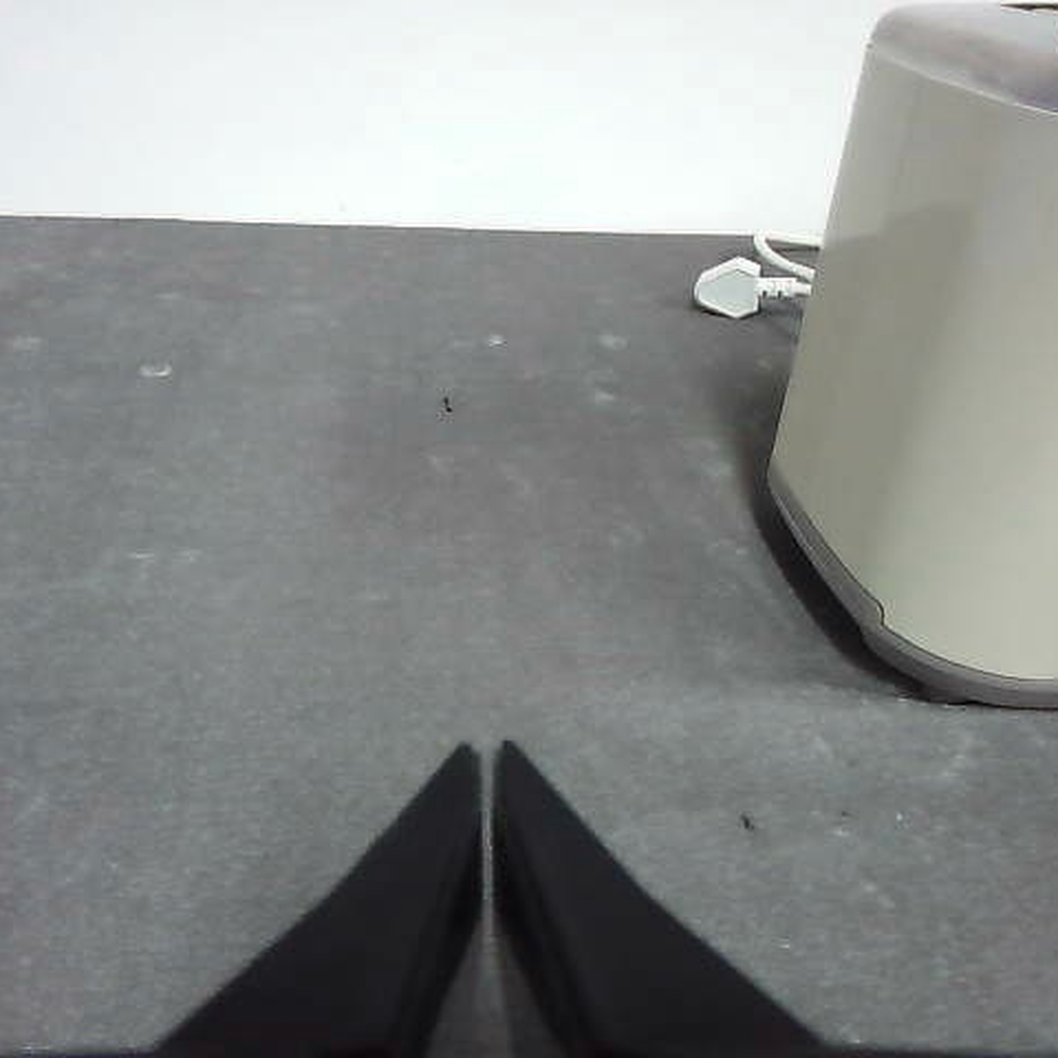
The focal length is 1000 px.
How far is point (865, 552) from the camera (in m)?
0.312
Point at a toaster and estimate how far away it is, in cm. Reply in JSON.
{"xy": [973, 461], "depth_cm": 27.0}
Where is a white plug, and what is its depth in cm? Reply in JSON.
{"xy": [732, 287], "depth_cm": 59.2}
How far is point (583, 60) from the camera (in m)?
0.668
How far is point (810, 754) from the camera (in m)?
0.295
